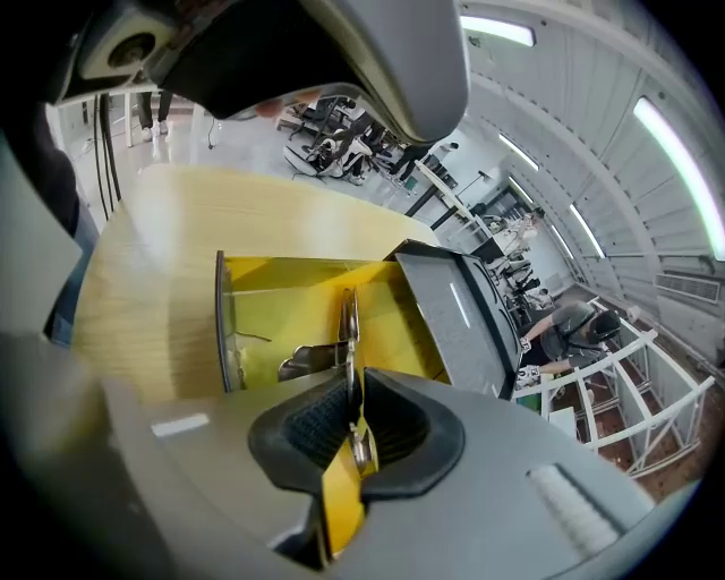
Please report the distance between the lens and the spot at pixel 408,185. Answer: About 972.7 cm from the camera.
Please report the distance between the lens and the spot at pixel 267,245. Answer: About 60.9 cm from the camera.
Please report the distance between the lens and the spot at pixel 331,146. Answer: About 432.6 cm from the camera.
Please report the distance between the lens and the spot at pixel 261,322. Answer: About 45.5 cm from the camera.
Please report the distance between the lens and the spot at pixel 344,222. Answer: About 95.1 cm from the camera.
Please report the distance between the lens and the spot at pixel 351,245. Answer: About 89.6 cm from the camera.
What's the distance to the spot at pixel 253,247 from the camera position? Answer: That's 57.2 cm.
